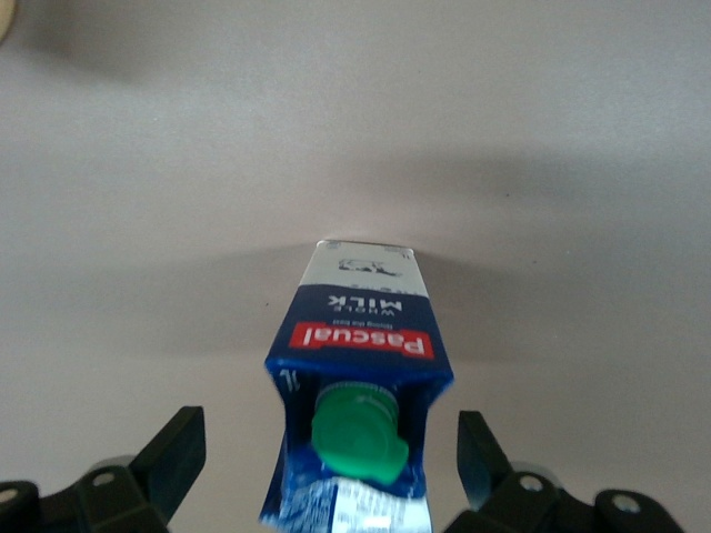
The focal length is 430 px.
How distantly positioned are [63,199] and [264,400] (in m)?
0.229

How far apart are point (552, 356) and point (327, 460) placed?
272mm

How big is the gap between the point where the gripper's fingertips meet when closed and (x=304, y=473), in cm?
1.9

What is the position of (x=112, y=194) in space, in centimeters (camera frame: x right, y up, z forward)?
(-18.9, 5.9, 32.9)

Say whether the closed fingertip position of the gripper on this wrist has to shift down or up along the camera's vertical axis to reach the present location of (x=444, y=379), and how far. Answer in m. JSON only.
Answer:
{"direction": "up", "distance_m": 0.022}

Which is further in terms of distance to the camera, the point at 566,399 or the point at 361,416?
the point at 566,399

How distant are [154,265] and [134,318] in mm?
52

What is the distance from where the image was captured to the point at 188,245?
0.340 m

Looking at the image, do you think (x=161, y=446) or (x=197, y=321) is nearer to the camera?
(x=161, y=446)

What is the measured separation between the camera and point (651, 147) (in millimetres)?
311

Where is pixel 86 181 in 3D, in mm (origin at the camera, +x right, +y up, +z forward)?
(-208, 69, 326)

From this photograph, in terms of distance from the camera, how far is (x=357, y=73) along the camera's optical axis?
0.300m

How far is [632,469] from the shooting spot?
1.298 ft

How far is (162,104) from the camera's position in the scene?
30.9 cm

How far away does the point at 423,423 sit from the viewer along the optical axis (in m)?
0.160

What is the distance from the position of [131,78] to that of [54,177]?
9.8cm

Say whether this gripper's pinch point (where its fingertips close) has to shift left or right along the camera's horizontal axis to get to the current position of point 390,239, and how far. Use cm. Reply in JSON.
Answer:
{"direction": "right", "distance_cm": 3.5}

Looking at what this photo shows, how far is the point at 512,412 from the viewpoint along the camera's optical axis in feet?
1.246

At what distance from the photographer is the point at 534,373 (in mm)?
368

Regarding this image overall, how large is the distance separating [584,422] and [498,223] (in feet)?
0.666

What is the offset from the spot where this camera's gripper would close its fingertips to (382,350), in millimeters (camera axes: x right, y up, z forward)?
(20, 31, 5)

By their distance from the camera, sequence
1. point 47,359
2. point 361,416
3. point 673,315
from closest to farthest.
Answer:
point 361,416 → point 673,315 → point 47,359

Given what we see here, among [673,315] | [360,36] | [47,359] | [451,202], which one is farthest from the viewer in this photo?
[47,359]

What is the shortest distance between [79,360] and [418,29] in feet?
1.254

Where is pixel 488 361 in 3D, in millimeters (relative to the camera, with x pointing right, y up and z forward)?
(110, -77, 365)

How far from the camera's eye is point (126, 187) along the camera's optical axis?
0.327 m
